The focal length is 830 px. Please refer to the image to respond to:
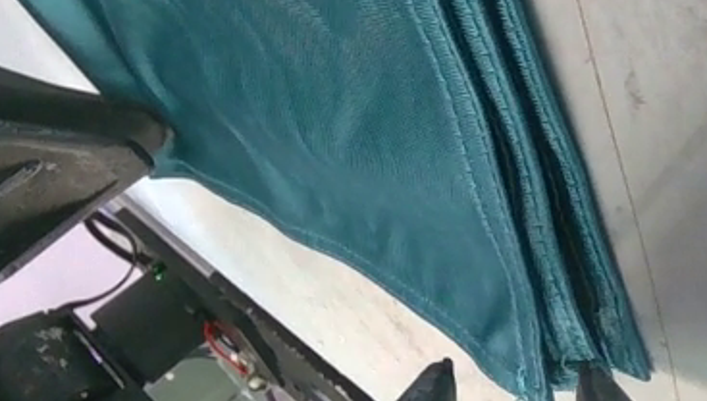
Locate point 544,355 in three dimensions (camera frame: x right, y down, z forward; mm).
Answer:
(35, 28, 148)

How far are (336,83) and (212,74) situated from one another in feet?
0.238

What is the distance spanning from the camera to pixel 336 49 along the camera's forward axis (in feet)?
0.509

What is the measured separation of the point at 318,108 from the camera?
17.9 centimetres

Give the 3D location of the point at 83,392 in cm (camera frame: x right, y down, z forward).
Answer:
(-16.2, 11.9, 54.3)

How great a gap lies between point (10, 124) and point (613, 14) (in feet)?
0.834

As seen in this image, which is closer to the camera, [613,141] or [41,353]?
[613,141]

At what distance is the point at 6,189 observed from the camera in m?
0.312

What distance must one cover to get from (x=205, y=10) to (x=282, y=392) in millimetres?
438

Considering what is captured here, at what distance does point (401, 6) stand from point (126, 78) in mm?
192

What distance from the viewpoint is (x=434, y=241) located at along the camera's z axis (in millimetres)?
170

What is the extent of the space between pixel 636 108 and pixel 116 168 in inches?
9.33

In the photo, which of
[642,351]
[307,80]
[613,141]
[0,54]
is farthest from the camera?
[0,54]

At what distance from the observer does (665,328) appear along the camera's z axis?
4.96 inches

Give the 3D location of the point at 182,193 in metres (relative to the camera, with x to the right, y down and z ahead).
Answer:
(-0.079, -0.002, 0.423)

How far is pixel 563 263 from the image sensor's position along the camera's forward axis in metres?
0.130

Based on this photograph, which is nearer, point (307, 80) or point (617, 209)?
point (617, 209)

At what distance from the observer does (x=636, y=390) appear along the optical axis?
14.9cm

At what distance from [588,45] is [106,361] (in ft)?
1.711

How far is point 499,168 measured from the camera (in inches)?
4.96

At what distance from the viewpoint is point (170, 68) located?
258 millimetres

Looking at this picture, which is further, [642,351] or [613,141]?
[642,351]

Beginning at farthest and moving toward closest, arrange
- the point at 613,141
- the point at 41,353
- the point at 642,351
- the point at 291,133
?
the point at 41,353 → the point at 291,133 → the point at 642,351 → the point at 613,141
